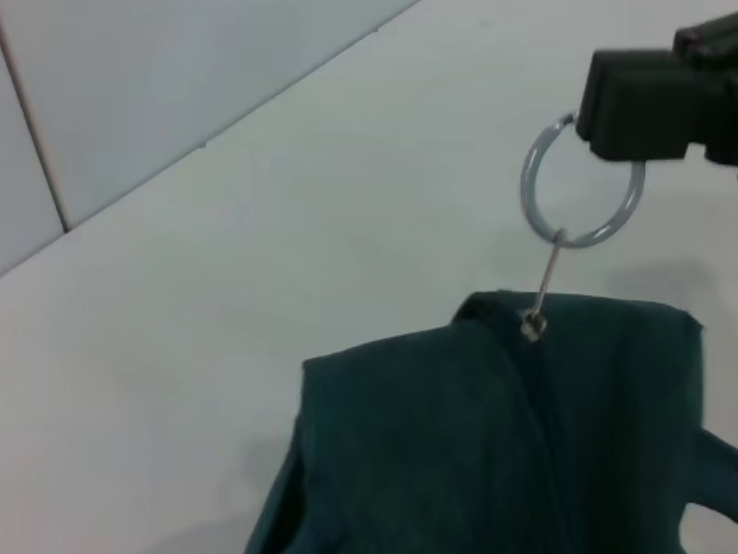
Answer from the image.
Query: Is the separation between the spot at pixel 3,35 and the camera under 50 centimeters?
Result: Yep
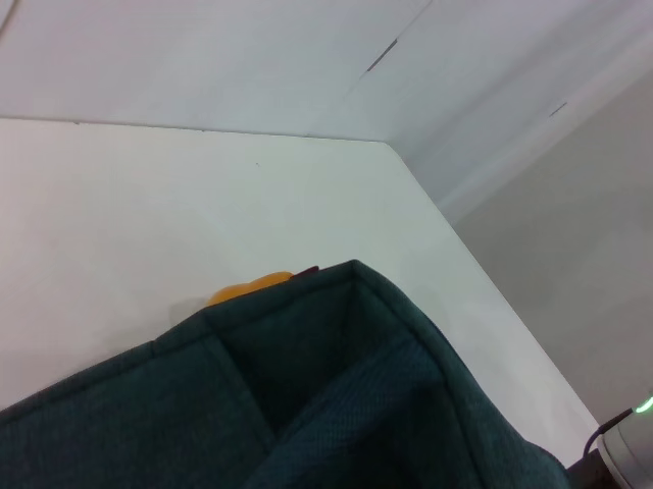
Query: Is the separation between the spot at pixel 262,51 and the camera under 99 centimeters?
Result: Yep
